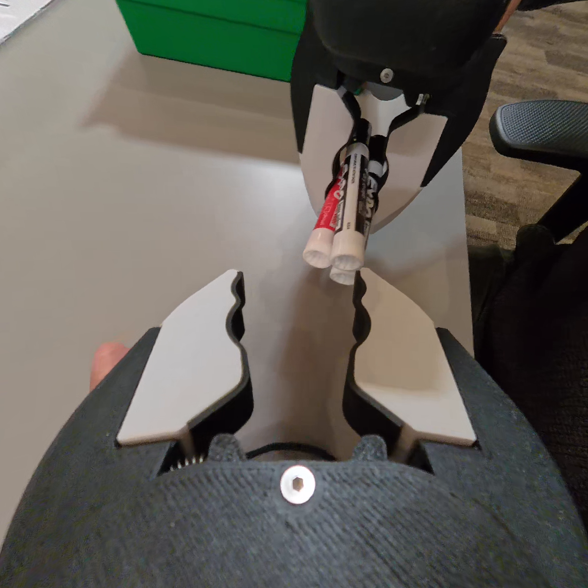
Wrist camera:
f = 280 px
Query: depth of the spot at pixel <279, 151>
Result: roughly 294 millimetres
Query: What is the distance between the spot at pixel <279, 151> and the spot at pixel <430, 176>, measured point to point?
Result: roughly 177 millimetres
Query: how far away is the spot at pixel <481, 320> from the camera in this shot
Result: roughly 304 millimetres
Query: Judging from the image, how far is the spot at pixel <113, 56> from the spot at pixel <477, 12>?
Result: roughly 426 millimetres
Query: How much extra depth does the spot at pixel <293, 150> have over the spot at pixel <430, 176>?
Result: roughly 130 millimetres
Query: camera to the spot at pixel <113, 56> distance pls
Result: roughly 331 millimetres
Query: Can you tell how far the spot at pixel <569, 312> is from the camera?
Result: roughly 217 millimetres
Query: The spot at pixel <477, 12>: less than 100 millimetres from camera?
Result: yep
